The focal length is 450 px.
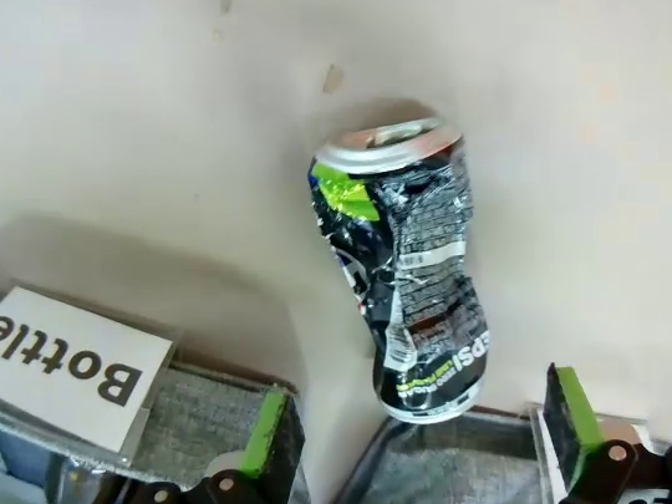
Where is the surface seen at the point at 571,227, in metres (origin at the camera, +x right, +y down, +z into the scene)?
(0.119, -0.013, 0.207)

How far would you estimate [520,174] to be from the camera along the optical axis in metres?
0.197

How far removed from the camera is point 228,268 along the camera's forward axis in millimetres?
217

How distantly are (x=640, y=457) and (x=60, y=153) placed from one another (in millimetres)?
257

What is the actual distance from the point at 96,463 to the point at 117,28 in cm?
19.6

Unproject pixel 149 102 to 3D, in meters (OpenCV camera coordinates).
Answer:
(-0.084, -0.068, 0.186)

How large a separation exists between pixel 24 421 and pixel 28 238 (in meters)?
0.102

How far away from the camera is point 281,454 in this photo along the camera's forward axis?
112 mm

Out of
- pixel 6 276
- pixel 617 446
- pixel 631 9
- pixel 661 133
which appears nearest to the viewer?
pixel 617 446

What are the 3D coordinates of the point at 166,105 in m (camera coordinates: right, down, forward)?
(-0.076, -0.066, 0.186)

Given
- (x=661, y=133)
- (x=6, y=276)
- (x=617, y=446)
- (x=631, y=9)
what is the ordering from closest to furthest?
(x=617, y=446), (x=631, y=9), (x=661, y=133), (x=6, y=276)

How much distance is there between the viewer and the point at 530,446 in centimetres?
24.6

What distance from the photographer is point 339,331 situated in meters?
0.230

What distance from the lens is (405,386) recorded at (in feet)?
0.604

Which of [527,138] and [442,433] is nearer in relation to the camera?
[527,138]

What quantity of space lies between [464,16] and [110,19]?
0.519ft

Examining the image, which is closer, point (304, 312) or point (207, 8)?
point (207, 8)

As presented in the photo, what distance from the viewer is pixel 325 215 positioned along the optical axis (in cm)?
17.5

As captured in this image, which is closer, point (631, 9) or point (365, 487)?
point (631, 9)

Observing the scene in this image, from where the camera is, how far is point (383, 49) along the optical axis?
0.178m

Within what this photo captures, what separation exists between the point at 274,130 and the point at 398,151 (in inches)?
2.47

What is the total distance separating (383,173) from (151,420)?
6.07 inches

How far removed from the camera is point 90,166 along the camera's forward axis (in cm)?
19.6
